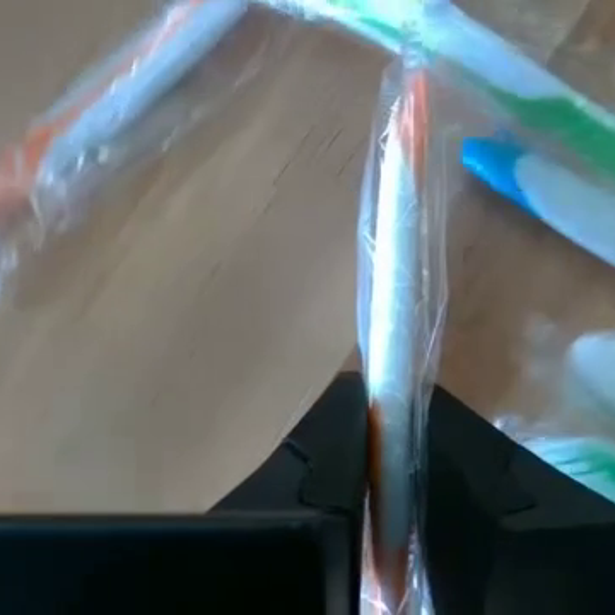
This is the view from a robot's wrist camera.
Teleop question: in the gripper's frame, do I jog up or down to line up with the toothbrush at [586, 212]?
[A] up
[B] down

A

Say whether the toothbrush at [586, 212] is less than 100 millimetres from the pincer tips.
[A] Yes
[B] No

A

